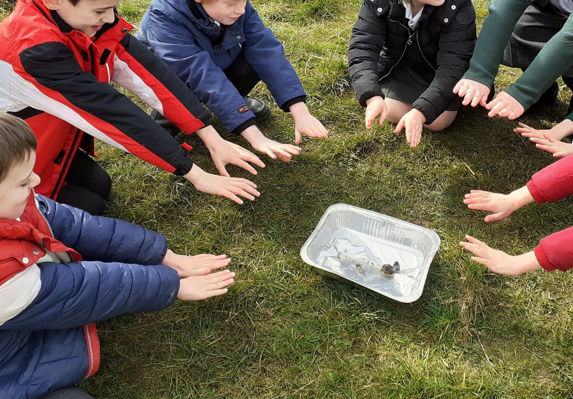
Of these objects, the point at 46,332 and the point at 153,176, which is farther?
the point at 153,176

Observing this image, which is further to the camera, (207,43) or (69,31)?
(207,43)

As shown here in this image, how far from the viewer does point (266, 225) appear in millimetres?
2711

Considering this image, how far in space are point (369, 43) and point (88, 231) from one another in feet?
6.10

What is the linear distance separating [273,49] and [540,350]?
207cm

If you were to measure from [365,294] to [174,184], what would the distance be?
120 centimetres

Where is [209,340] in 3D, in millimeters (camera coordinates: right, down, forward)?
(-315, 580, 2265)

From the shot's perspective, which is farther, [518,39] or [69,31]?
[518,39]

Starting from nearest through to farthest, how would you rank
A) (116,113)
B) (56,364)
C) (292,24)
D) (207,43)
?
(56,364) < (116,113) < (207,43) < (292,24)

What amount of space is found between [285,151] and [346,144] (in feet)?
1.87

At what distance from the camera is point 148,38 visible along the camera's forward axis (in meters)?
2.95

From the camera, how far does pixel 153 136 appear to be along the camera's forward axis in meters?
2.41

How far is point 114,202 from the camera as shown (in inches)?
112

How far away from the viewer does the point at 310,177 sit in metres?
2.95

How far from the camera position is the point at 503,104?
2720 mm

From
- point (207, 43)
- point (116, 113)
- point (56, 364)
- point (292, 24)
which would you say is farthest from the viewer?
point (292, 24)

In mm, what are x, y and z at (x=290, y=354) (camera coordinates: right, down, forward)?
(22, 630, 2206)

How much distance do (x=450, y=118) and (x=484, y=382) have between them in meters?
1.65

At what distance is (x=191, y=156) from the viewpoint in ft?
10.2

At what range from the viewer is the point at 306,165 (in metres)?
3.02

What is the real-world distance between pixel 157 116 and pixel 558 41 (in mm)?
2262

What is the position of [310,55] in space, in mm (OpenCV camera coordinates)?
(173, -1020, 3720)

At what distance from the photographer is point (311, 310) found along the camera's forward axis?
2348 mm
